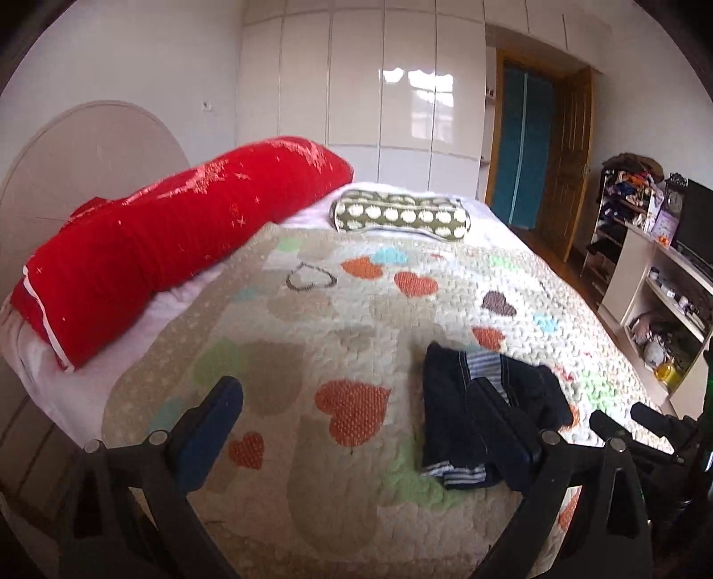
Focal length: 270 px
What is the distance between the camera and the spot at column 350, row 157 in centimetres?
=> The distance from the camera to the spot at column 350, row 157 is 203 centimeters.
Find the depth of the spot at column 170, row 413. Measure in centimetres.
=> In camera coordinates, the spot at column 170, row 413 has a depth of 25 centimeters.
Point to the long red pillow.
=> column 178, row 240
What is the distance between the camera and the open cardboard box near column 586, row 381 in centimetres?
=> This photo doesn't show any open cardboard box.
